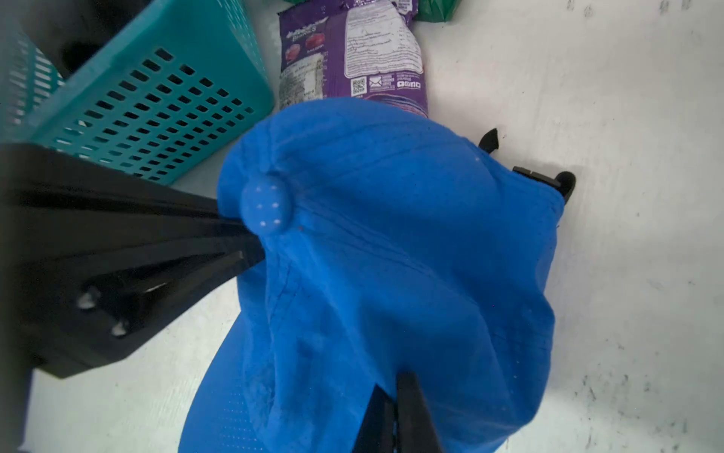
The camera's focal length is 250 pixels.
The side-to-side move that centers the gripper on the teal basket located at (157, 102) is 14.9 centimeters to the left.
In the gripper's frame, the teal basket located at (157, 102) sits relative to its pointing line, up or down, at 8.7 centimeters up.
The gripper's remaining advance to be level with the teal basket located at (157, 102) is 12.4 centimeters.
